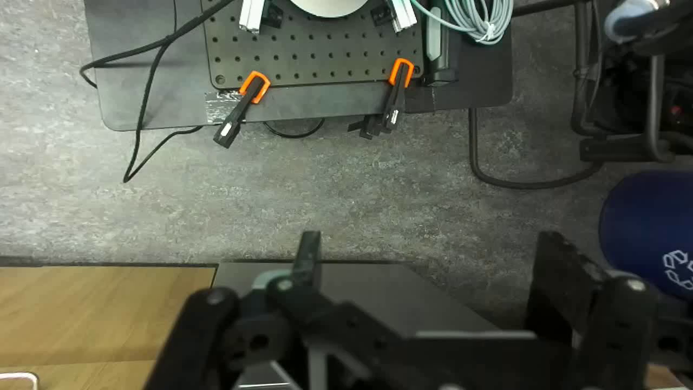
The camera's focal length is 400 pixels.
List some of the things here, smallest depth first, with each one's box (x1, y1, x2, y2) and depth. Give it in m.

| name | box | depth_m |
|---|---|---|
| black perforated metal plate | [205, 0, 423, 89] | 0.545 |
| coiled white cable | [409, 0, 514, 45] | 0.597 |
| wooden cabinet | [0, 266, 215, 390] | 0.732 |
| blue recycling bin | [599, 171, 693, 301] | 1.505 |

